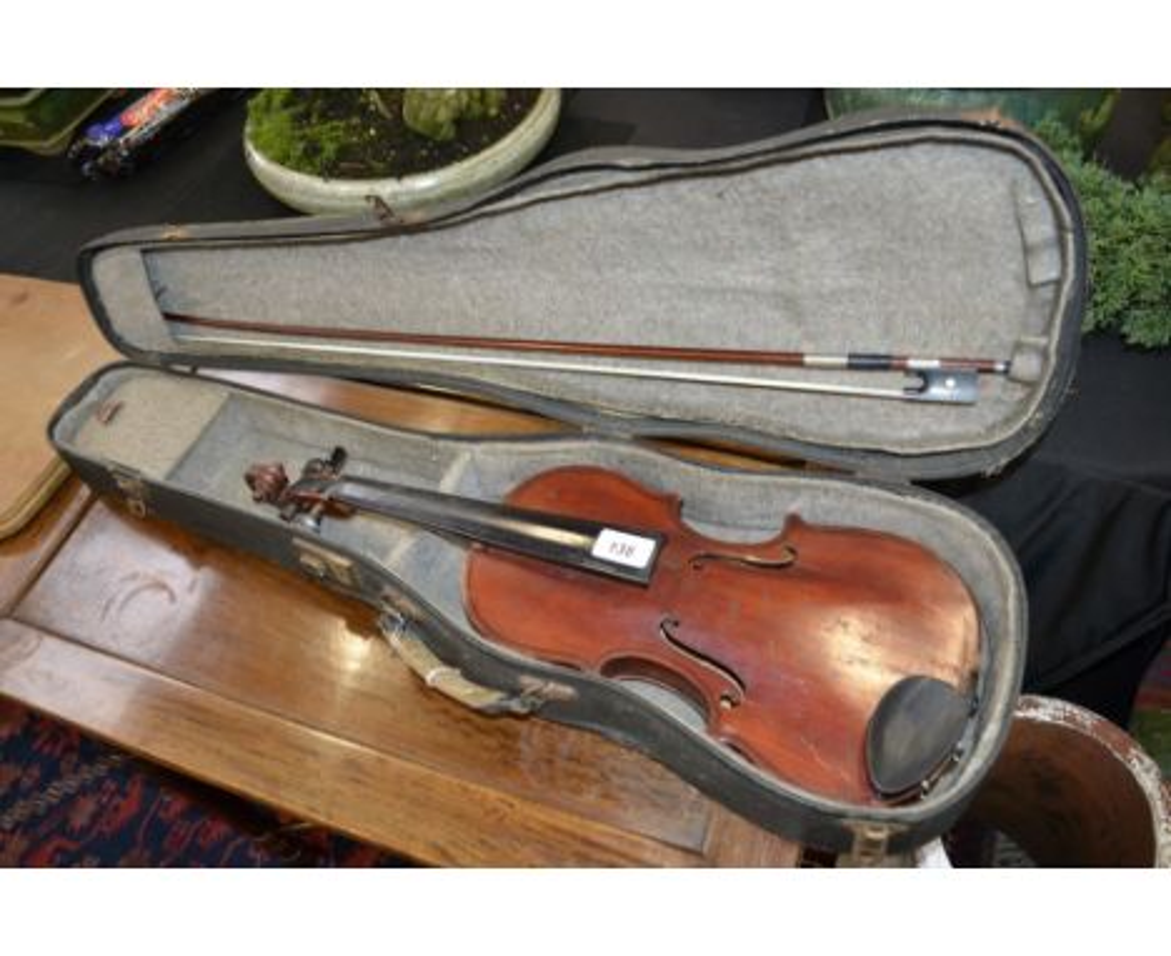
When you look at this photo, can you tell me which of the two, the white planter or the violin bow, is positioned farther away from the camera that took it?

That's the white planter.

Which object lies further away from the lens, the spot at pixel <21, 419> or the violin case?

That's the spot at pixel <21, 419>.

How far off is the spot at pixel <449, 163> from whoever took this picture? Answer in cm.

128.1 cm from the camera.

